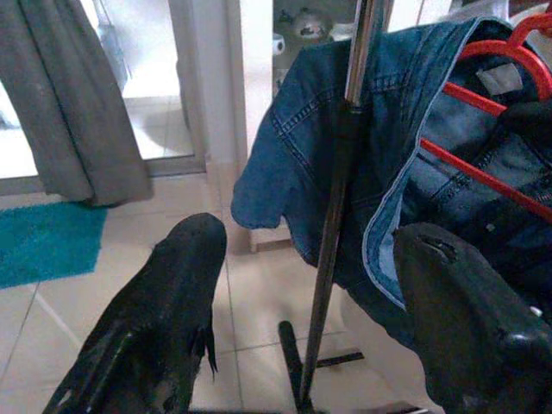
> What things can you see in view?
I can see a denim garment on a red hanger, a metal and black pole, a grey curtain, a teal mat, a tiled floor and my two dark gripper fingers.
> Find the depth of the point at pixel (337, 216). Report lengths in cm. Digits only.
36.2
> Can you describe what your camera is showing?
My dark gripper fingers are reaching towards an upright pole and a denim garment on a red hanger, in a room with a pale tiled floor, a grey curtain and a teal mat.
